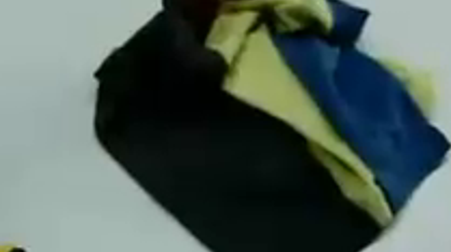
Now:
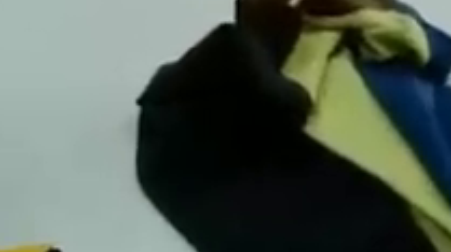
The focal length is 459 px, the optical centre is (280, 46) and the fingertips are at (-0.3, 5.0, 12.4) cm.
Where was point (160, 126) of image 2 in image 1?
[113, 93]
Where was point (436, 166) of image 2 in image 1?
[332, 110]
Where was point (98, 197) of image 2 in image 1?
[61, 158]
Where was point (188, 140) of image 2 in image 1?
[136, 103]
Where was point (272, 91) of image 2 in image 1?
[194, 59]
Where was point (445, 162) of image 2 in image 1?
[338, 106]
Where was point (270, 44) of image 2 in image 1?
[196, 23]
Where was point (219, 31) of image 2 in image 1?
[157, 17]
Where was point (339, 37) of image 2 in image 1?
[257, 16]
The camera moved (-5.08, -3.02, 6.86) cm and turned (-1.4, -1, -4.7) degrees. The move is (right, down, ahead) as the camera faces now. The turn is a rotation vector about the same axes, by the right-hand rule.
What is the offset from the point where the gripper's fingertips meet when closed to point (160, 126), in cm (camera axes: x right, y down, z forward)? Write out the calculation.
In image 1: (113, 93)
Lens distortion: small
With the camera's turn undone = (113, 93) rotated by (1.4, 1, 4.7) degrees = (120, 68)
Shift in y = 68 - 126 = -58 px
Pixels from centre = 68 - 46 = 22 px
Depth = (focal length * move down - pixels from centre * move ahead) / shift = (459 * (-3.02) - 22 * 6.86) / (-58) = (-1386.18 - 150.92) / (-58) = -1537.1 / (-58) = 26.5 cm
Right of the camera: about -7.2 cm
Down from the camera: about 4.8 cm
From the fingertips = (right, down, depth) - fingertips = (-7.2, 4.8, 26.5) - (-0.3, 5.0, 12.4) = (-6.9, -0.2, 14.1) cm
Between the fingers? no
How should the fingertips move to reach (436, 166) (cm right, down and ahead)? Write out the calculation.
In image 1: (332, 110)
Lens distortion: too large to triangulate
Depth by eye: about 24.2 cm
Right of the camera: about 8.8 cm
Down from the camera: about 6.8 cm
From the fingertips = (right, down, depth) - fingertips = (8.8, 6.8, 24.2) - (-0.3, 5.0, 12.4) = (9.1, 1.8, 11.8) cm
Between the fingers? no
